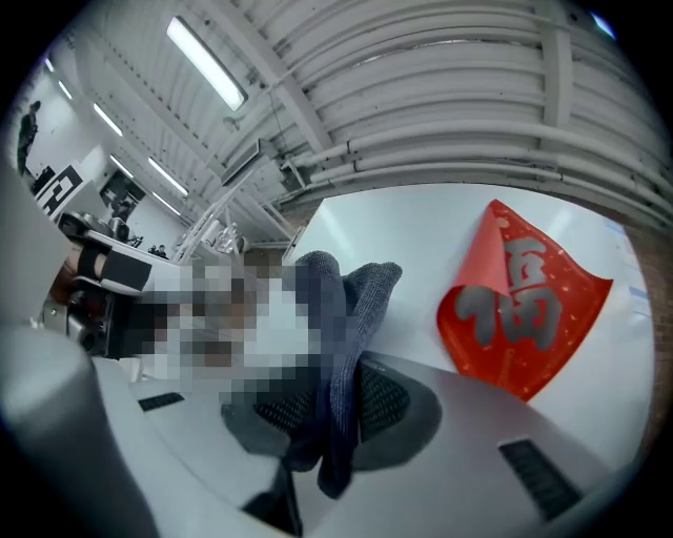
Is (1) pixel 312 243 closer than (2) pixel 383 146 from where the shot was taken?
Yes

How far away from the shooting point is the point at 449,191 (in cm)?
15.6

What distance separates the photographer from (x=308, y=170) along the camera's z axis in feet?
4.57

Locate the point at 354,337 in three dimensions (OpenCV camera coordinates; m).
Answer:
(0.011, 0.038, 0.088)

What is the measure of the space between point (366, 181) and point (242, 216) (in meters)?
1.15

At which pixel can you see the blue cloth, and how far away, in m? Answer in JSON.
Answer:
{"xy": [343, 315], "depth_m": 0.096}

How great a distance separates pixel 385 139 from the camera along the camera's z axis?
840 mm

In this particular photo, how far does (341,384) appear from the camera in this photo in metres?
0.08

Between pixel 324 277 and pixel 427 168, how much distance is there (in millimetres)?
1226

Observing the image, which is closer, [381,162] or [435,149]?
[435,149]

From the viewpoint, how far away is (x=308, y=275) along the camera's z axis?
0.339ft

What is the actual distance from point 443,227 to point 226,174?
2747 mm

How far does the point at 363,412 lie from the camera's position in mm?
75

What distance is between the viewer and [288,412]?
64 mm

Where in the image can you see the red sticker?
[521,305]

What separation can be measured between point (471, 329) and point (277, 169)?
1.93 meters

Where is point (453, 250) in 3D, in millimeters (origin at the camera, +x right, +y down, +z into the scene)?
(106, -20, 125)

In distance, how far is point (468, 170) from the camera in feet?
2.70

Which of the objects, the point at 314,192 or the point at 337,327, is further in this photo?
the point at 314,192
